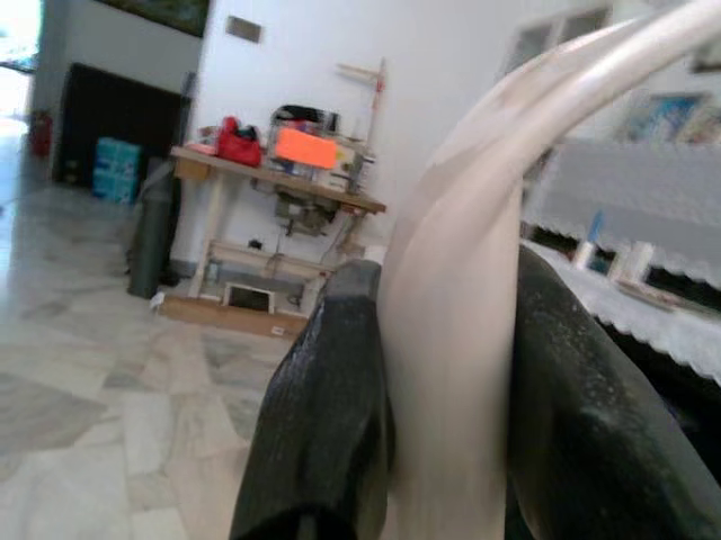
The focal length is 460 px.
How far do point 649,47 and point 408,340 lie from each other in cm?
7.3

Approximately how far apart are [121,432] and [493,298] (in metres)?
1.30

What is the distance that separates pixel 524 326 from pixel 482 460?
0.074 feet

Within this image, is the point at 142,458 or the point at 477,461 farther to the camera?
the point at 142,458

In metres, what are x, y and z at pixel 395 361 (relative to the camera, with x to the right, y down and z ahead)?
(0.005, 0.015, 0.068)

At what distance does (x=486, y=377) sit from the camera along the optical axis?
6.6 cm

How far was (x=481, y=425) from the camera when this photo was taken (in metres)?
0.07

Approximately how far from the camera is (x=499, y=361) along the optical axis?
0.07 m

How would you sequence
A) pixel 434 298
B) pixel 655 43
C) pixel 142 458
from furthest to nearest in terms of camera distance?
pixel 142 458
pixel 655 43
pixel 434 298

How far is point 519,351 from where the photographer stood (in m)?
0.07

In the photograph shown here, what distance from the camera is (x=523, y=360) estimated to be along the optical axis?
2.52 inches

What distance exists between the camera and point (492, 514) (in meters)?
0.07

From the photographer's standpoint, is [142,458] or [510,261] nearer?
[510,261]

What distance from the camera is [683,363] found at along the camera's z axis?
103.8 cm

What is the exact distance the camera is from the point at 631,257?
51.64 inches

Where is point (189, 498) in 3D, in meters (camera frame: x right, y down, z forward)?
(-0.377, 0.527, 1.008)

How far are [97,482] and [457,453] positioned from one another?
1168mm

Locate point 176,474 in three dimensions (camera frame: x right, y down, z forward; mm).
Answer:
(-429, 498, 1062)

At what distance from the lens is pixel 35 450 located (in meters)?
1.01

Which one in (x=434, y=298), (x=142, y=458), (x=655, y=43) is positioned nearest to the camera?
(x=434, y=298)
